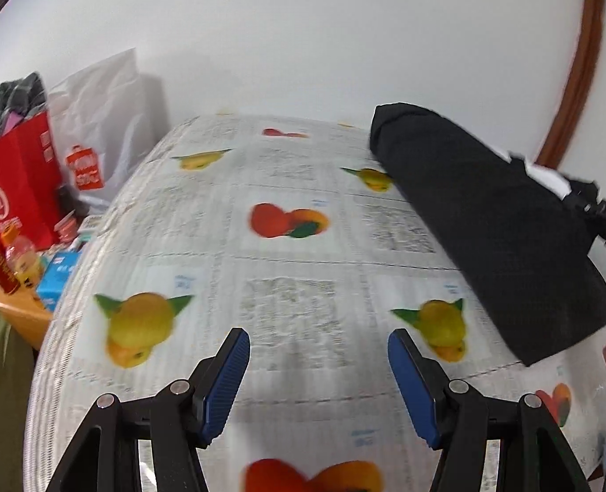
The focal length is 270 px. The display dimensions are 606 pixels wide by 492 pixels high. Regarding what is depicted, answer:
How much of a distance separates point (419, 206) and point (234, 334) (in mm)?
272

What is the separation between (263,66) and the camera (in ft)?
1.458

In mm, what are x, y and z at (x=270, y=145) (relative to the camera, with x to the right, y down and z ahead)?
(-50, -150, 387)

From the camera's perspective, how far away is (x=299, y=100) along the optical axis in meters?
0.499

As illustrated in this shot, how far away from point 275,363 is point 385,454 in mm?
89

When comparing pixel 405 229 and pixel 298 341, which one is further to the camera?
pixel 405 229

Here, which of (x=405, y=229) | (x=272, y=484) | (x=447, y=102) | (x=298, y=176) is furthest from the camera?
(x=447, y=102)

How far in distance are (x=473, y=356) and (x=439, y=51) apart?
578 mm

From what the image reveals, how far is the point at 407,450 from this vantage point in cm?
12.0

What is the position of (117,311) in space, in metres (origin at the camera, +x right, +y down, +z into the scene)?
(-0.138, 0.046, 0.164)

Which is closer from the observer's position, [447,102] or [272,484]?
[272,484]

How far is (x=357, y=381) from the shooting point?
0.153 m

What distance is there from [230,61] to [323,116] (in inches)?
8.95

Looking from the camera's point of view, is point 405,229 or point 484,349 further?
point 405,229

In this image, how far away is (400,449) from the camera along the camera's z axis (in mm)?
121

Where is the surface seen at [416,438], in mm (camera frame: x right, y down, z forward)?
(68, 117, 125)

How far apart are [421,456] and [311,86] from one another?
57.7cm

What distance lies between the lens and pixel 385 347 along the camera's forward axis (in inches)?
6.76

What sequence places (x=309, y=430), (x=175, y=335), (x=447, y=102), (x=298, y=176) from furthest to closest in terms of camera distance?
(x=447, y=102) → (x=298, y=176) → (x=175, y=335) → (x=309, y=430)

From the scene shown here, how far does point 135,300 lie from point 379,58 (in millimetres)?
564

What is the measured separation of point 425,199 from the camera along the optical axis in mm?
291

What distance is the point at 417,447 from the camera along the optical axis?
12.1cm

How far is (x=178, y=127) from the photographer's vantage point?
16.76 inches
